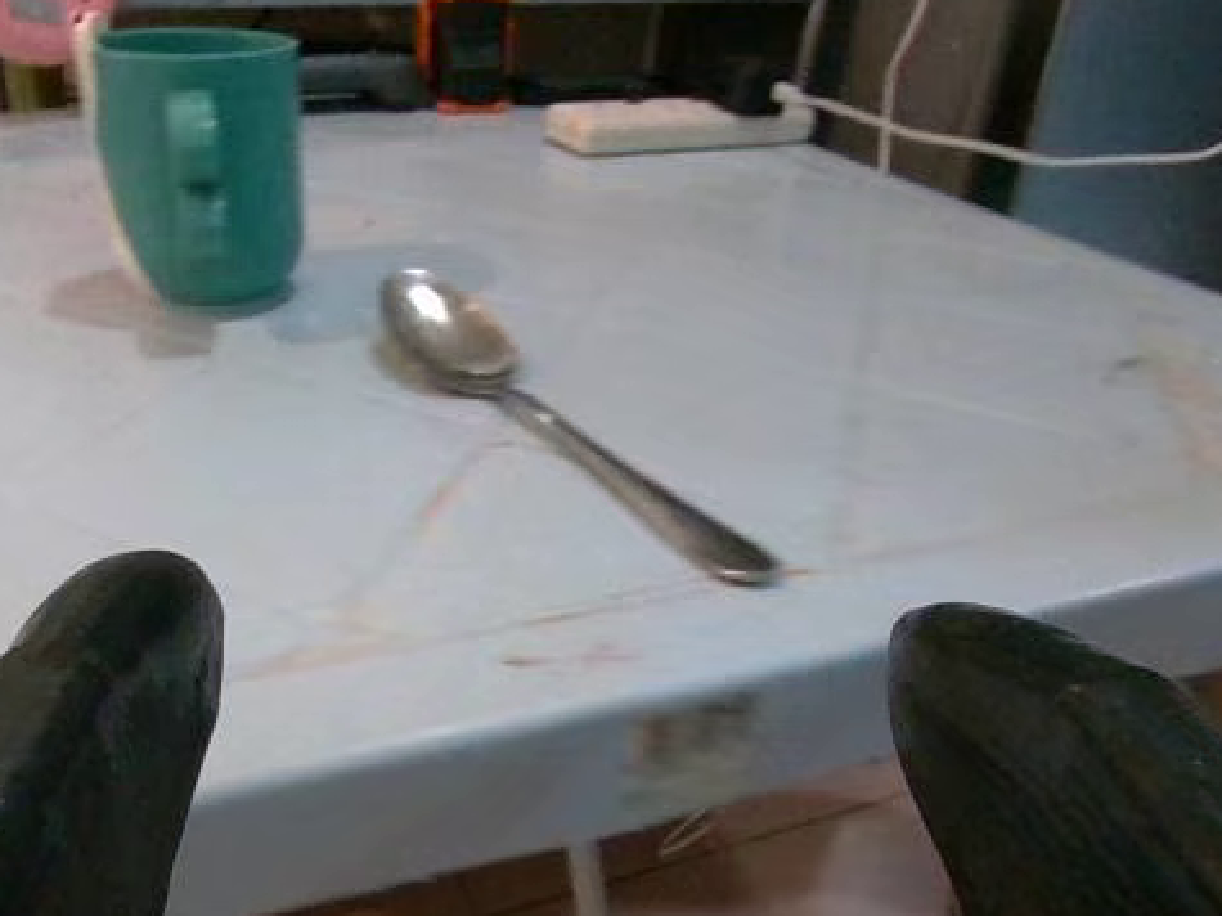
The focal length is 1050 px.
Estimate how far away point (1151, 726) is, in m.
0.07
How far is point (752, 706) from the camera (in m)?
0.24
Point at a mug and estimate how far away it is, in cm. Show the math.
Position in the image: (191, 158)
Endpoints: (105, 171), (300, 167)
Size in the image = sqrt((300 - 105)^2 + (171 - 167)^2) = 195 px
Physical size: about 7.0 cm
Distance = focal length * physical size / size in the image = 1050 * 7.0 / 195 = 37.7 cm
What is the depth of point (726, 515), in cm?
29.2
